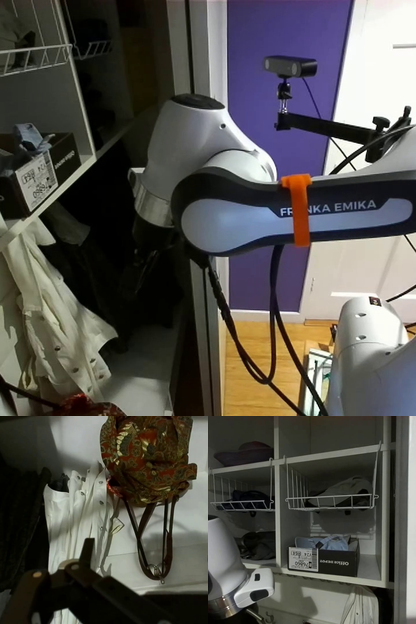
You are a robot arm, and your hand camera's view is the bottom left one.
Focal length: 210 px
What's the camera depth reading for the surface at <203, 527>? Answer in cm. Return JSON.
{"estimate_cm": 75.2}

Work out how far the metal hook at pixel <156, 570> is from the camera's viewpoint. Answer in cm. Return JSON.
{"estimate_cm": 71.6}

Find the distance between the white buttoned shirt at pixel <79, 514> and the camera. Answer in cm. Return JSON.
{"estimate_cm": 72.0}

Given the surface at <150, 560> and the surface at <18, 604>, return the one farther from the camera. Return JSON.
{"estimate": "surface at <150, 560>"}

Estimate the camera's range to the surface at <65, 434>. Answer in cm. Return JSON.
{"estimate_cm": 86.8}

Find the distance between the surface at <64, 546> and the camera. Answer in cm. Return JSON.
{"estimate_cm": 68.8}

